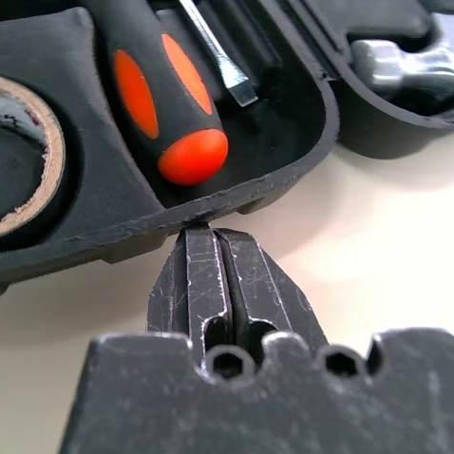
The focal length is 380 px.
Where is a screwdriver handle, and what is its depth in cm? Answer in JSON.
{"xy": [161, 105], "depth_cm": 11.1}
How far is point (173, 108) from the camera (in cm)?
11.0
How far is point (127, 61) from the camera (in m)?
0.116
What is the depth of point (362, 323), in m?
0.120
